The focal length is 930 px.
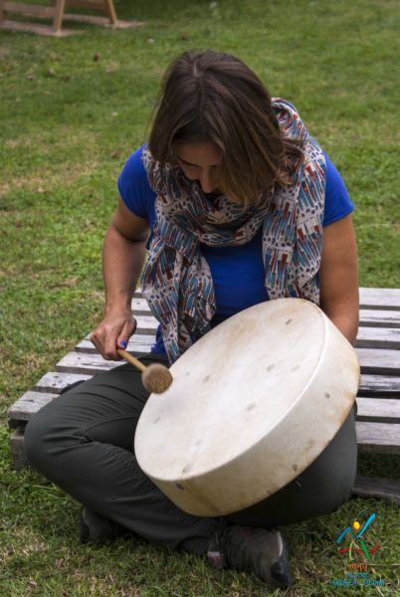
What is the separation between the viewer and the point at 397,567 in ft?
7.45

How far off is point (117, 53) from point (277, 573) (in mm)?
7488

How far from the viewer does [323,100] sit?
23.7 feet

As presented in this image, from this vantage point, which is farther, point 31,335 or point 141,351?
point 31,335

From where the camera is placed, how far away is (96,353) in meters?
3.15

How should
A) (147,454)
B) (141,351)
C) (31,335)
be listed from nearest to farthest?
(147,454) < (141,351) < (31,335)

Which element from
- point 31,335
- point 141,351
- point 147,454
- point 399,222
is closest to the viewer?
point 147,454

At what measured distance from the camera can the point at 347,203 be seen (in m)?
2.35

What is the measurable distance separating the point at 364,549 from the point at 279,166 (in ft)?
3.20

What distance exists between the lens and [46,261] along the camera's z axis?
455 cm

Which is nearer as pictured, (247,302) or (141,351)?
(247,302)

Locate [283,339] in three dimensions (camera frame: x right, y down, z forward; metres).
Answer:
(0.19, 0.10, 2.16)

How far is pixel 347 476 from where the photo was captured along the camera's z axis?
2242 millimetres

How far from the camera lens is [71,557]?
2.37m

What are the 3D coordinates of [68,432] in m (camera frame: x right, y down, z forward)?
(-0.33, 0.34, 2.32)

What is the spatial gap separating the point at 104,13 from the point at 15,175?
5377 millimetres

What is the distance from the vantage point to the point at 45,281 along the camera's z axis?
14.1 feet

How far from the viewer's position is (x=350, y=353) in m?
2.05

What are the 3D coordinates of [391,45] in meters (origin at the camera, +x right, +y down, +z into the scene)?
(1.79, -2.37, 8.69)

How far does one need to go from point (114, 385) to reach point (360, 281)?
2.05m

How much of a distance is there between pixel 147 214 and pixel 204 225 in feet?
0.99

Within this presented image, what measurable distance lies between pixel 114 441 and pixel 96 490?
15cm
